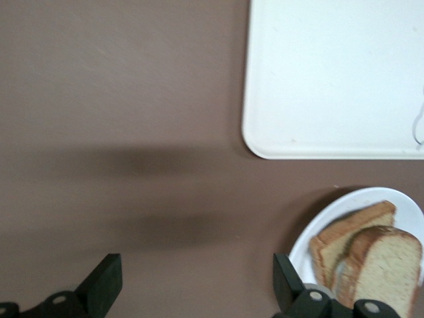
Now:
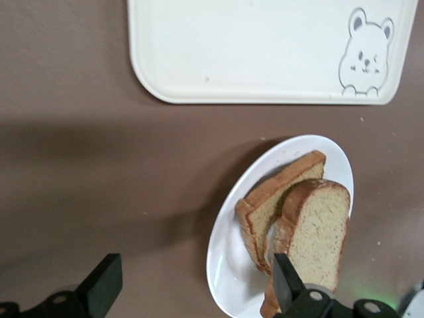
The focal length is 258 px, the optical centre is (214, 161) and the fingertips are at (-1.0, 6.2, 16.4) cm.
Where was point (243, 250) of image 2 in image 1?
[313, 280]
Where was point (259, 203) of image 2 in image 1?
[329, 241]
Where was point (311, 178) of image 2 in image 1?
[380, 225]
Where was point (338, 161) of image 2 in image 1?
[410, 212]
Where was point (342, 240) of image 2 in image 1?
[414, 289]
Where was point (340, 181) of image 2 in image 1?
[411, 231]
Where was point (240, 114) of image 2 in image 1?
[317, 167]
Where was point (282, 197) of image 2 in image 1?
[351, 239]
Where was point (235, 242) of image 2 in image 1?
[306, 272]
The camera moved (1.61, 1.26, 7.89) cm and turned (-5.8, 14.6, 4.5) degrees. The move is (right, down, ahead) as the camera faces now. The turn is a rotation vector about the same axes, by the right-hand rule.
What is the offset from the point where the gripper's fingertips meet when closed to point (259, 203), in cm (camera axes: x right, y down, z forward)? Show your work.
In image 1: (329, 241)
Lens distortion: small
With the camera's turn undone = (329, 241) rotated by (5.8, -14.6, -4.5) degrees = (259, 202)
Disparity in y = 202 - 203 = -1 px, too small to triangulate
Depth ≈ 23.8 cm
Right of the camera = (x - centre x) * depth / focal length = (259 - 214) * 23.8 / 258 = 4.2 cm
Down from the camera = (y - centre y) * depth / focal length = (203 - 161) * 23.8 / 258 = 3.9 cm
Offset = (right, down, depth) - fingertips = (4.2, 3.9, 23.8) - (-1.0, 6.2, 16.4) = (5.2, -2.3, 7.4) cm
Would the fingertips close on that exact spot? no
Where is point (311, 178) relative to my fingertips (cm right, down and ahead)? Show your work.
In image 1: (380, 225)
Lens distortion: small, but the shift is too small to rely on once the turn is undone
Depth ≈ 26.9 cm
Right of the camera = (x - centre x) * depth / focal length = (311 - 214) * 26.9 / 258 = 10.1 cm
Down from the camera = (y - centre y) * depth / focal length = (178 - 161) * 26.9 / 258 = 1.8 cm
Offset = (right, down, depth) - fingertips = (10.1, 1.8, 26.9) - (-1.0, 6.2, 16.4) = (11.1, -4.4, 10.5) cm
Would the fingertips close on that exact spot? no
